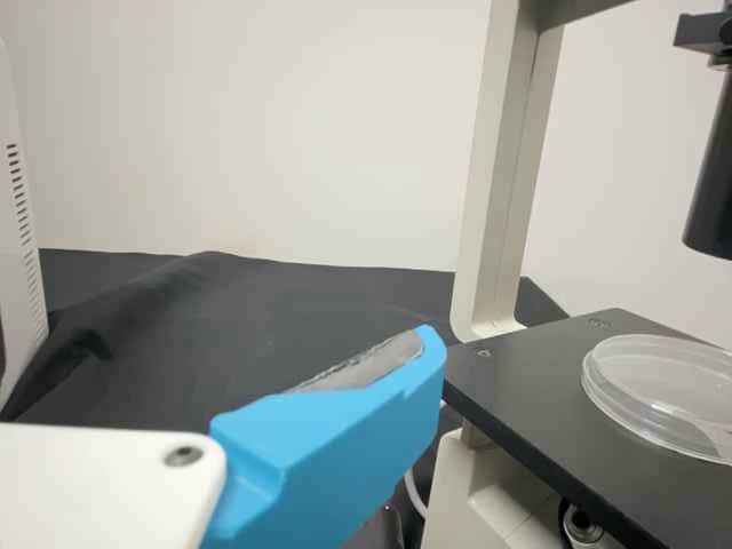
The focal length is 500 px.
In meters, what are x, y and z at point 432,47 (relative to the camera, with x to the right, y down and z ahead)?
(0.118, -0.405, 0.898)

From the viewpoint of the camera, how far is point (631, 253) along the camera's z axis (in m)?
0.938

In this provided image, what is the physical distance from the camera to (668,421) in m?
0.212

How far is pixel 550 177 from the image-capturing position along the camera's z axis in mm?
905

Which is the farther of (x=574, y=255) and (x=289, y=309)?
(x=574, y=255)

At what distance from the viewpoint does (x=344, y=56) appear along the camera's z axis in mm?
913

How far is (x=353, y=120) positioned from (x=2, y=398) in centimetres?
69.8

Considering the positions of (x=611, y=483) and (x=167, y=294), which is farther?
(x=167, y=294)

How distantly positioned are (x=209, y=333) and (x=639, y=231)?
0.772 meters

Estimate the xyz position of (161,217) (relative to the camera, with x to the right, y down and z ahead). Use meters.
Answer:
(-0.421, -0.114, 1.028)

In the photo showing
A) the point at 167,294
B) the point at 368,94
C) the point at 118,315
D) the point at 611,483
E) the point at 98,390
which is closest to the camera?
the point at 611,483

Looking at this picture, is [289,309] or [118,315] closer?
[118,315]

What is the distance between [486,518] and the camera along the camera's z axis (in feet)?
0.948

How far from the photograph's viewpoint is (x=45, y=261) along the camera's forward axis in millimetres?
973

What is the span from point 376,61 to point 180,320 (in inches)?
22.45

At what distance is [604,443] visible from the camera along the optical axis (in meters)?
0.212

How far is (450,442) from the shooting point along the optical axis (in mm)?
310

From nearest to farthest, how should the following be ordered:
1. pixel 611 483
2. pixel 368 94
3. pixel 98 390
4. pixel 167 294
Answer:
pixel 611 483 → pixel 98 390 → pixel 167 294 → pixel 368 94

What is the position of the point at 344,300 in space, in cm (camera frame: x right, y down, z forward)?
(-3.8, 4.6, 85.0)

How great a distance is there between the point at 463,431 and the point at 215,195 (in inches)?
32.84

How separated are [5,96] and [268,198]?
523mm

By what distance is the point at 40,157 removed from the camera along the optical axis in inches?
39.37
